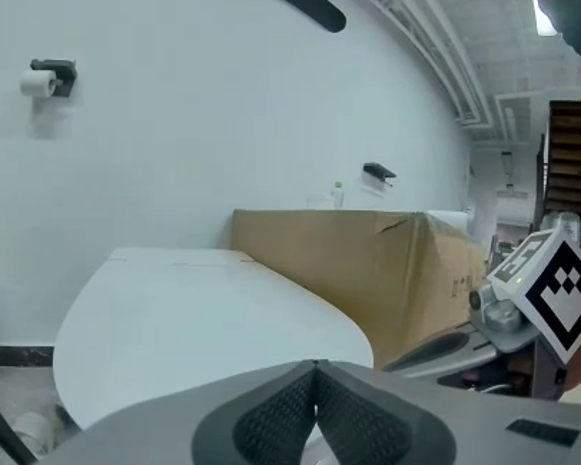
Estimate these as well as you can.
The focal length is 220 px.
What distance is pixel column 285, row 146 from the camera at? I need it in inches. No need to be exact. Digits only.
42
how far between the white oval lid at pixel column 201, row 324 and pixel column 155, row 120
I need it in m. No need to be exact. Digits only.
0.83
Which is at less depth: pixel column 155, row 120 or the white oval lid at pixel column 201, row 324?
white oval lid at pixel column 201, row 324
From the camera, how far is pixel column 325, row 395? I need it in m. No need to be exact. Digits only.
0.09
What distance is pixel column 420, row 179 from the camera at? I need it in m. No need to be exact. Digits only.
1.90
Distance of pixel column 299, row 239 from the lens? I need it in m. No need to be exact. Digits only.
0.51
